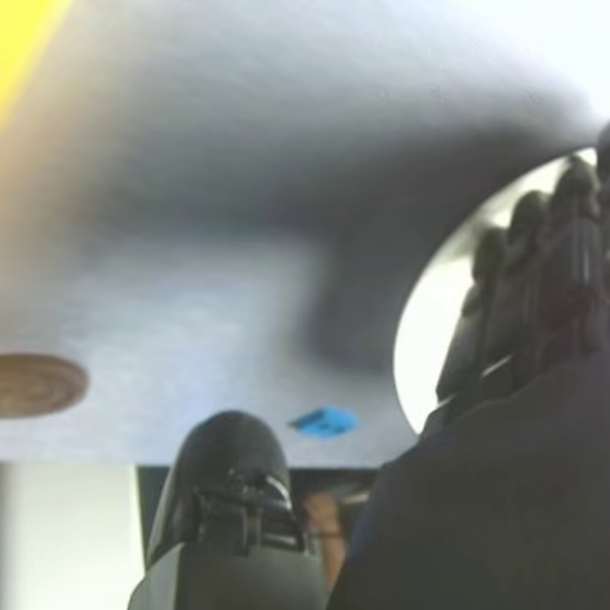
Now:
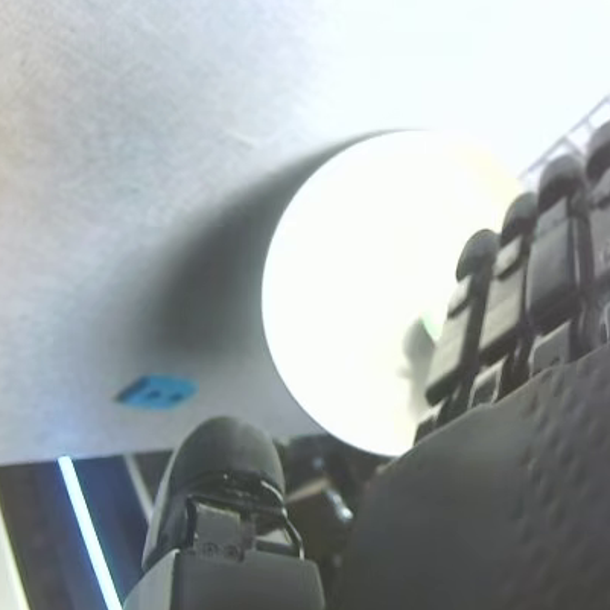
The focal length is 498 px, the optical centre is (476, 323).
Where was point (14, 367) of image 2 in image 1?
[231, 392]
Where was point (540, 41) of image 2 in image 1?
out of view
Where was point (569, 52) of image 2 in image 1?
out of view
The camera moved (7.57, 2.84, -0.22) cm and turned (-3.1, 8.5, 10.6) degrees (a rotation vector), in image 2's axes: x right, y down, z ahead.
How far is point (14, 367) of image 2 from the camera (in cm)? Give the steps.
Match in image 1: (231, 392)
Lens distortion: too large to triangulate
Depth by eye ≈ 25.7 cm
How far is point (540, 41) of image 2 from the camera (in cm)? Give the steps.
Match in image 1: out of view, so can't triangulate
Depth by eye ≈ 27.8 cm
